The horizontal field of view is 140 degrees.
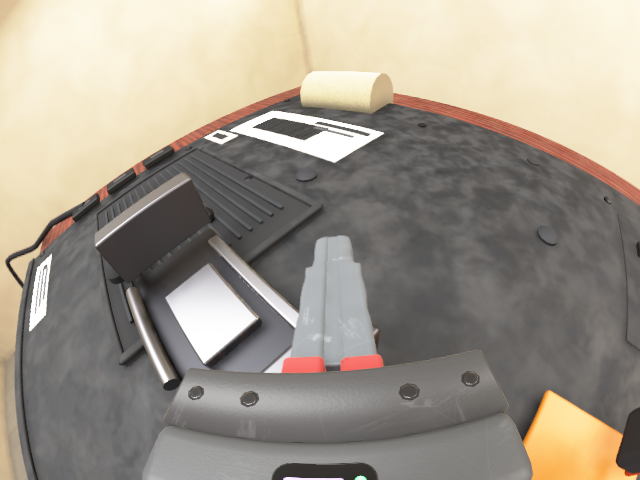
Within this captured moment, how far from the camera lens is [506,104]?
1143 mm

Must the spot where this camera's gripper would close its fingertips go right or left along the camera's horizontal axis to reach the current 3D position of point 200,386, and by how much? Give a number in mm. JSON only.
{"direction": "left", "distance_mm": 40}

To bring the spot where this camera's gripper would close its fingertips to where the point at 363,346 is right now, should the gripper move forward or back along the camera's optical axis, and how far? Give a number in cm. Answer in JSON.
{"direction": "back", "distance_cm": 9.1}

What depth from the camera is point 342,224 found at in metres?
0.32

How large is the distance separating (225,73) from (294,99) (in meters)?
1.29

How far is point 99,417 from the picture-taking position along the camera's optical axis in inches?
6.33

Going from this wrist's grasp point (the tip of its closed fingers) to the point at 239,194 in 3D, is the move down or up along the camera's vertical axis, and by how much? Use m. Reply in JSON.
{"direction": "up", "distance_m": 0.074}

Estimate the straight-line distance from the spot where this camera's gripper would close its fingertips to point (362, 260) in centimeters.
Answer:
11.3

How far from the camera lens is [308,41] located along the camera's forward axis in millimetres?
1860

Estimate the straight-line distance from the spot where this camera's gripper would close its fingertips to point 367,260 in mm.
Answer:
113

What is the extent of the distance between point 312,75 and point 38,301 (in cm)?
86.3

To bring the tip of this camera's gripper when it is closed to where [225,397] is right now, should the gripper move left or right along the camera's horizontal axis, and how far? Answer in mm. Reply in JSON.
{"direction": "left", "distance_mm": 32}

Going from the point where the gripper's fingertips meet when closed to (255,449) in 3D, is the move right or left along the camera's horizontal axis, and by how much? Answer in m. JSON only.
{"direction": "left", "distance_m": 0.022}

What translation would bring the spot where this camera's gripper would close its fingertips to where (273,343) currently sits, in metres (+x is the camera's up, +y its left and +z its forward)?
(-0.074, 0.045, 0.021)

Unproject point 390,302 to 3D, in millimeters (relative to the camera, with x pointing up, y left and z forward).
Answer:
(-58, -66, 233)

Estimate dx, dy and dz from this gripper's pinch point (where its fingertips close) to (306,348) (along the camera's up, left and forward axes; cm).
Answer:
(-3.0, 1.3, -8.8)

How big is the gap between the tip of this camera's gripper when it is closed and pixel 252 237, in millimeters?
173

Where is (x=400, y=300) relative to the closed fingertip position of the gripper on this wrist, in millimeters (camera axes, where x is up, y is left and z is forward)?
(-51, -66, 65)

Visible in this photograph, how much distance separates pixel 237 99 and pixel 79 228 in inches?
67.86

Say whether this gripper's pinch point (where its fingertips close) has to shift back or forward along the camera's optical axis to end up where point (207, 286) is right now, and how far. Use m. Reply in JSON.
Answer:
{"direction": "forward", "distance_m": 0.053}
